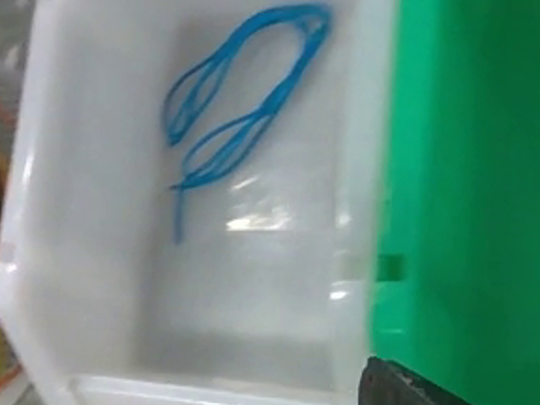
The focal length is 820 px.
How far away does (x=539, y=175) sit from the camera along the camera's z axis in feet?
0.913

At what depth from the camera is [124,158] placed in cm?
30.3

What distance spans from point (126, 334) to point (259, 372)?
5.3 cm

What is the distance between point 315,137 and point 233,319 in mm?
74

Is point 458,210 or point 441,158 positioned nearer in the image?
point 441,158

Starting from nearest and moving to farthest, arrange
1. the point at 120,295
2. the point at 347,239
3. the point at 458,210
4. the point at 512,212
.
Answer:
1. the point at 347,239
2. the point at 458,210
3. the point at 512,212
4. the point at 120,295

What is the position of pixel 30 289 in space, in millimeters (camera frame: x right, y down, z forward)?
(-76, 28, 251)

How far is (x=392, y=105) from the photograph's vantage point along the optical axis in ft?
0.715

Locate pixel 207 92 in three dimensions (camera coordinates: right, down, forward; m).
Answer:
(-0.026, -0.043, 0.327)

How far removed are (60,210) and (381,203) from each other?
0.367 ft

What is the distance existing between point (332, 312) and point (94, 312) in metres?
0.108

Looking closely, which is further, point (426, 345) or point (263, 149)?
point (263, 149)

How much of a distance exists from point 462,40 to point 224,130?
10.4 cm

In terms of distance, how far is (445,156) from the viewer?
0.752ft

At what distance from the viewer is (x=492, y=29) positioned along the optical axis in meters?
0.289

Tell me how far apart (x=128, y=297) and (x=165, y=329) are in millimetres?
19

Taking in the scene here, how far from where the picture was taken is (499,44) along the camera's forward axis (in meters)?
0.290

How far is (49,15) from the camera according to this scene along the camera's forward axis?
269 millimetres

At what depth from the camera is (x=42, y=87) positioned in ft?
0.862

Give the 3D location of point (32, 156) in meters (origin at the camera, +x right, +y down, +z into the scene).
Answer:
(-0.076, -0.015, 0.256)

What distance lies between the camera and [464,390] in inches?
10.18

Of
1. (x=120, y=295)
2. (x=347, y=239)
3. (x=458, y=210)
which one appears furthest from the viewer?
(x=120, y=295)

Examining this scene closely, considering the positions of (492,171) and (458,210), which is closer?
(458,210)
